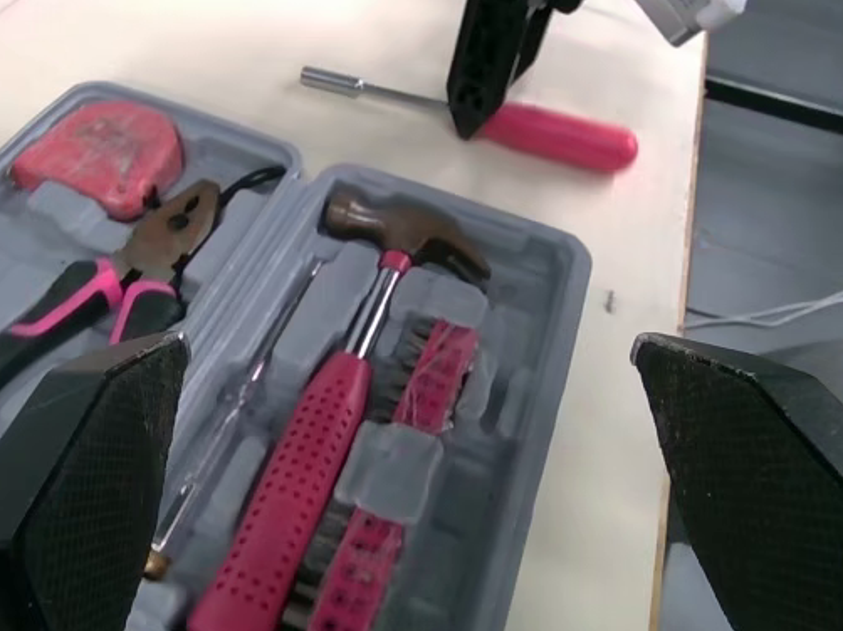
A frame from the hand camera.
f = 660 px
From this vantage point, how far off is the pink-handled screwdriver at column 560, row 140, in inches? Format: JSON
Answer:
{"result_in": 12.7}
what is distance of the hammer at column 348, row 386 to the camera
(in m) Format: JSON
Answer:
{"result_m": 0.225}
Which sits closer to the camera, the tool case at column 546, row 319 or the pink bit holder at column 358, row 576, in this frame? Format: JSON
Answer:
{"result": "pink bit holder"}
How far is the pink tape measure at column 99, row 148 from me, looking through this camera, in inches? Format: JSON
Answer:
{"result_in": 11.1}
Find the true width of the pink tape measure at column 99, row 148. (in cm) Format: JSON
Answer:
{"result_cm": 6.2}
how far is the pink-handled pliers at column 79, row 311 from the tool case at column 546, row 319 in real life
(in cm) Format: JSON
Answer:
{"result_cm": 17.5}
